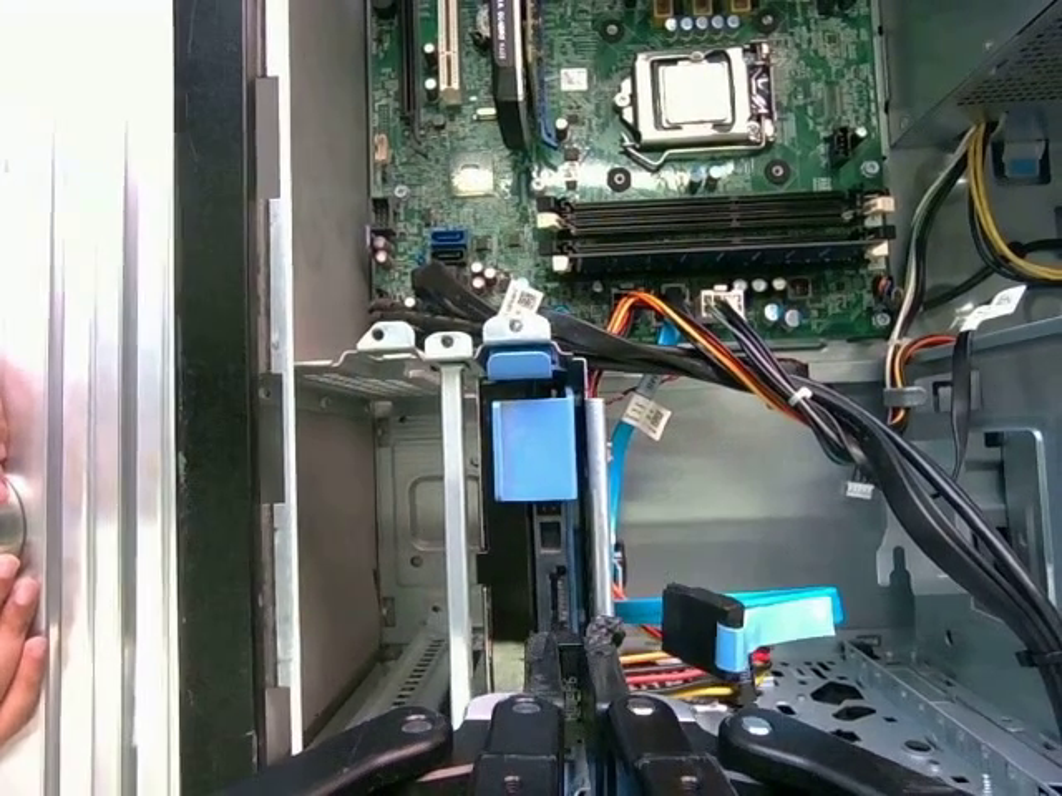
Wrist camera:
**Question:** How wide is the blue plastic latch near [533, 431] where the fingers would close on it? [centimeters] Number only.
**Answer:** 2.1

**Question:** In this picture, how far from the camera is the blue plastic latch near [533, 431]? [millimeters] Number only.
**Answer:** 170

